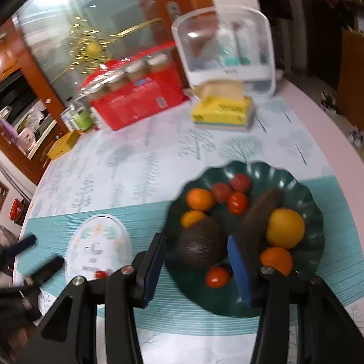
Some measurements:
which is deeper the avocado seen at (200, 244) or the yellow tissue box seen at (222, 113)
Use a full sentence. Comparing the avocado seen at (200, 244) with the yellow tissue box seen at (222, 113), the object at greater depth is the yellow tissue box.
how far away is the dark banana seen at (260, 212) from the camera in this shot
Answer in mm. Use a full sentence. The range from the camera to the dark banana seen at (260, 212) is 209 millimetres.
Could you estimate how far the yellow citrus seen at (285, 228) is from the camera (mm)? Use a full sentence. The camera is separated from the yellow citrus seen at (285, 228) by 175 millimetres.
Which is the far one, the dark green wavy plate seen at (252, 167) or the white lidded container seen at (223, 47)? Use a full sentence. Measured from the camera, the farther of the dark green wavy plate seen at (252, 167) and the white lidded container seen at (223, 47) is the white lidded container.
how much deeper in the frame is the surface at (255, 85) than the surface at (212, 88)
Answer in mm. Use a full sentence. Depth-wise, the surface at (255, 85) exceeds the surface at (212, 88) by 72 millimetres.
